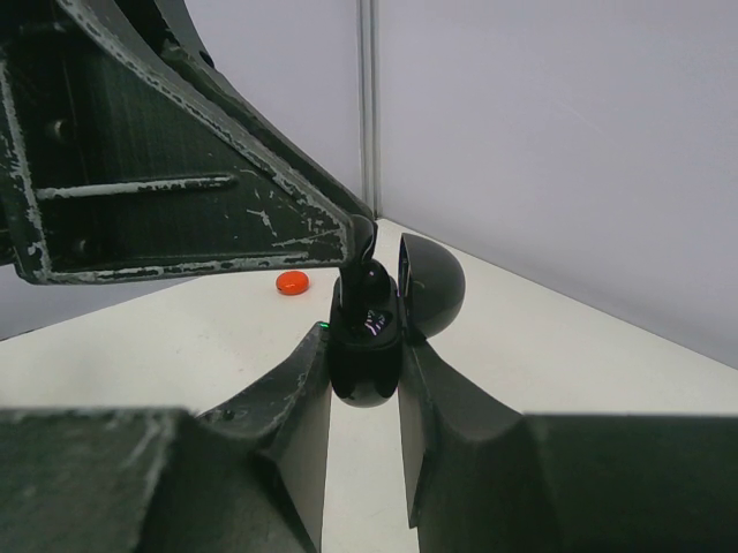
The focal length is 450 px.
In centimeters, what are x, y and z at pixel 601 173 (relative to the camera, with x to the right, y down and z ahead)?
(30.1, -13.9, 58.3)

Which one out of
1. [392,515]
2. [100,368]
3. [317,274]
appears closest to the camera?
[392,515]

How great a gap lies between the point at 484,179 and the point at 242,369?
479mm

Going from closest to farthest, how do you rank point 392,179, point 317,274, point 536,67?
point 536,67 → point 317,274 → point 392,179

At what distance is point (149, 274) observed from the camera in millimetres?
118

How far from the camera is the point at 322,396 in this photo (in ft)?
0.347

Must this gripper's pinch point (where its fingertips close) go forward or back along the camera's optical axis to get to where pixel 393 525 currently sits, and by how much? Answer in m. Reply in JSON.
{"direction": "forward", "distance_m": 0.203}

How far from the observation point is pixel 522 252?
718mm

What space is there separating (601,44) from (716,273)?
0.995ft

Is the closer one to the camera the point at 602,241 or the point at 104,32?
the point at 104,32

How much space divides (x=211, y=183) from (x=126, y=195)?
0.082 ft

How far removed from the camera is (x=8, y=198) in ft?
0.361

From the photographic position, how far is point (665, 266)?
555 mm

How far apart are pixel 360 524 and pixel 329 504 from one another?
0.105ft

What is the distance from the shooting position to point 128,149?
0.381 ft

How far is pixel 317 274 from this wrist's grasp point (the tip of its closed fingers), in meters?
0.581

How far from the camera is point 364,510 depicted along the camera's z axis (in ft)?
1.194

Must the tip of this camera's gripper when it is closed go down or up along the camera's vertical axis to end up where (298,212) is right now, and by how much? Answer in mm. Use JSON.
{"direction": "up", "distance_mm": 35}

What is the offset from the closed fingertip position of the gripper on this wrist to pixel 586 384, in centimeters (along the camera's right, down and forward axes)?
(23.8, 9.7, 34.0)

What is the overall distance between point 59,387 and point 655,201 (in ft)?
2.403

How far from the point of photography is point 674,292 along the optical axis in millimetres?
555

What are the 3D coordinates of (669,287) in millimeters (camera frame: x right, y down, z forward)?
(375, 10, 558)

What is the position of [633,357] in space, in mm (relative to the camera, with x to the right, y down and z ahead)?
(311, 93, 527)

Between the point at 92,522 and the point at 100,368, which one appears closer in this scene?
the point at 92,522

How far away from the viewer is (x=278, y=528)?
68mm

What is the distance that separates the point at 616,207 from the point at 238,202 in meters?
0.588

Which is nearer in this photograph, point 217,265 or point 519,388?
point 217,265
